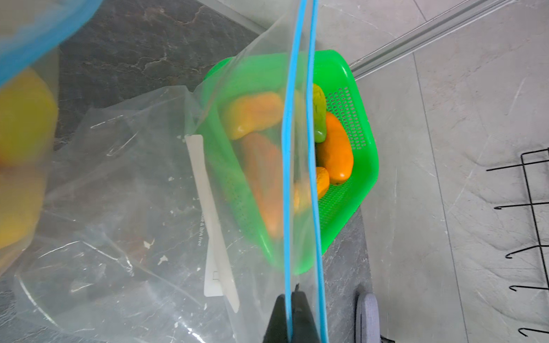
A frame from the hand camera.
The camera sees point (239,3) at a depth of 0.438 m.
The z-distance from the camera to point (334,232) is 0.359 m.
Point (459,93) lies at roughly 0.521 m from the camera.
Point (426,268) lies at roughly 0.569 m from the camera.
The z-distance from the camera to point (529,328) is 0.428 m.
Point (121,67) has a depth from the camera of 0.292 m.
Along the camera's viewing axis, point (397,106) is 0.625 m out.
